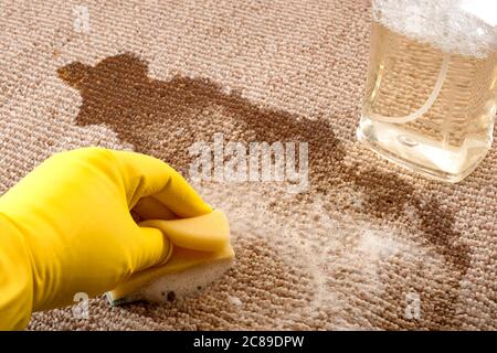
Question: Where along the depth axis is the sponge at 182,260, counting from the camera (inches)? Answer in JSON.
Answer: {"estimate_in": 27.6}

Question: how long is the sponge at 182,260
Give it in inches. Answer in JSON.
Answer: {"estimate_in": 3.5}

